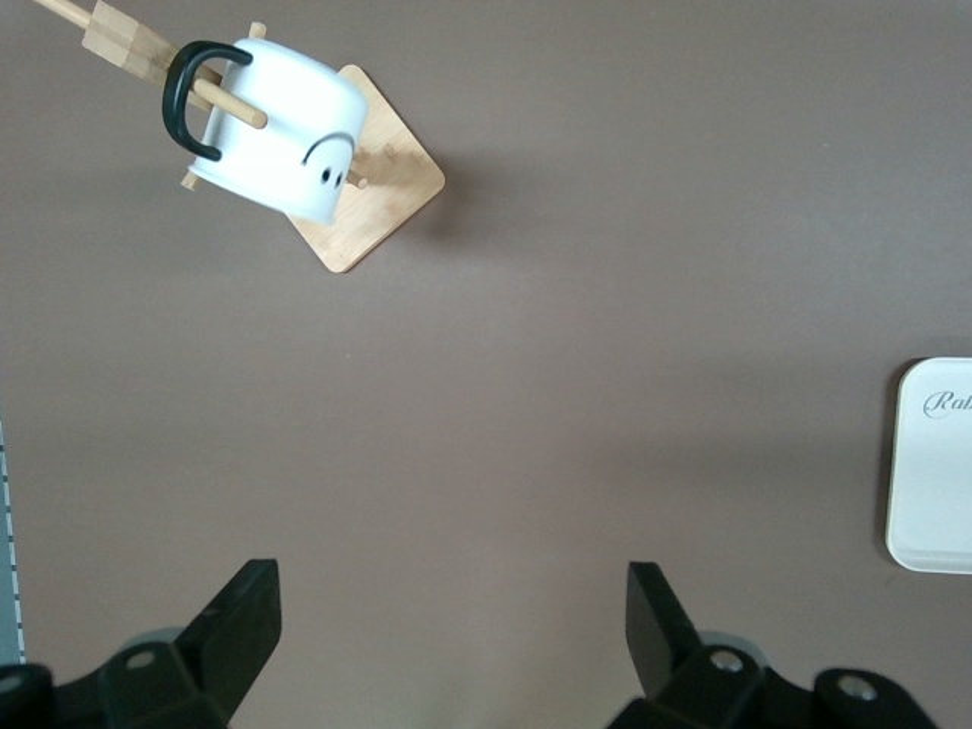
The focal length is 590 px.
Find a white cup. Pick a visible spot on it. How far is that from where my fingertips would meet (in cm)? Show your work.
Where the fingertips would meet: at (453, 593), depth ≈ 16.4 cm
White cup: at (289, 166), depth ≈ 34.2 cm
Forward = object depth − fingertip depth = 34.2 − 16.4 = 17.8 cm
Right of the fingertips ≈ -10.7 cm
Down from the fingertips ≈ -18.2 cm
Distance = √(forward² + right² + down²) = √(17.8² + (-10.7)² + (-18.2)²) = 27.6 cm
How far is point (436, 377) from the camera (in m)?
0.65
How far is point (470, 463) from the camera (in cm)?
65.4
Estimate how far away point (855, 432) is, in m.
0.60
